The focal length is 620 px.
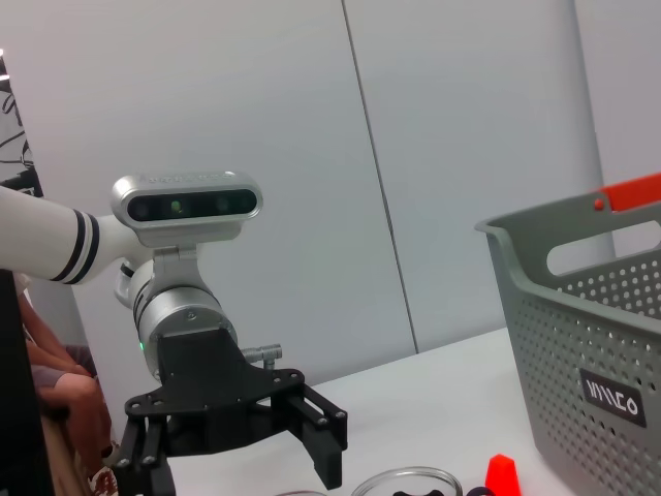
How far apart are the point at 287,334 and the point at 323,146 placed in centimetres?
25.1

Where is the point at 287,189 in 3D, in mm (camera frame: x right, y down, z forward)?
(-64, -77, 802)

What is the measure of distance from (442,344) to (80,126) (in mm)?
542

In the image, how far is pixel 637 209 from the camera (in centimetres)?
54.4

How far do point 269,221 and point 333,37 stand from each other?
0.802 feet

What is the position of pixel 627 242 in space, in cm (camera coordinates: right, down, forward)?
(39.6, -1.0, 86.2)

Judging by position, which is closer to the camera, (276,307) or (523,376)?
(523,376)

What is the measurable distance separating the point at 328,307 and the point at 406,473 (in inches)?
12.90

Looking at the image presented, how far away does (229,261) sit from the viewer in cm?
80.1

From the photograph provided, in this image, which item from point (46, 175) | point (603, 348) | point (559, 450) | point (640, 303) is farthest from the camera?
point (46, 175)

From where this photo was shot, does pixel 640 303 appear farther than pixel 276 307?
No

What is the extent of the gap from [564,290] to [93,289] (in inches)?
21.42

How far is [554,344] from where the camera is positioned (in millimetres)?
413

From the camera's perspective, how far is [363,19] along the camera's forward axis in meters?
0.791

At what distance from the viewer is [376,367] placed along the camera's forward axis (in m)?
0.826

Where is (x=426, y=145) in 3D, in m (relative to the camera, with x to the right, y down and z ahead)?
(0.117, -0.138, 0.825)

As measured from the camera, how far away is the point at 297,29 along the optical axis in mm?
779

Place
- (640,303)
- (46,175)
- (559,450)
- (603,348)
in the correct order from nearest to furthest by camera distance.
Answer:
(603,348) < (559,450) < (640,303) < (46,175)

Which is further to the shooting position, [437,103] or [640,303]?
[437,103]

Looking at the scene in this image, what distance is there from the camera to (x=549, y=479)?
478 millimetres

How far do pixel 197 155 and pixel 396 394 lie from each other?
375 mm

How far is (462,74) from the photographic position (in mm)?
820

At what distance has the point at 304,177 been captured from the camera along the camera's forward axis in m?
0.804
